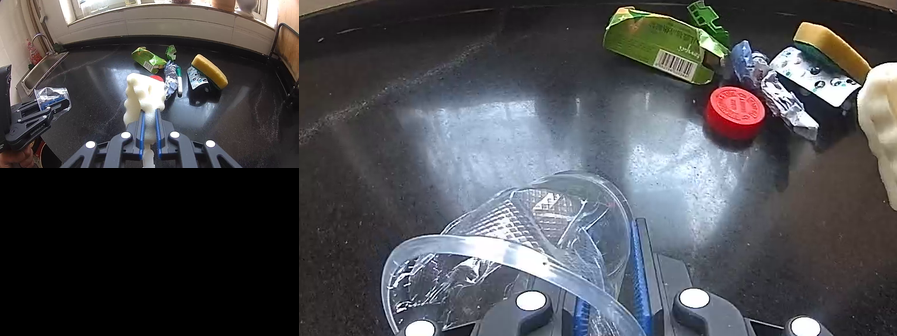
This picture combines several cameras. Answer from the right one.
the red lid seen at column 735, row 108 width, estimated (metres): 0.051
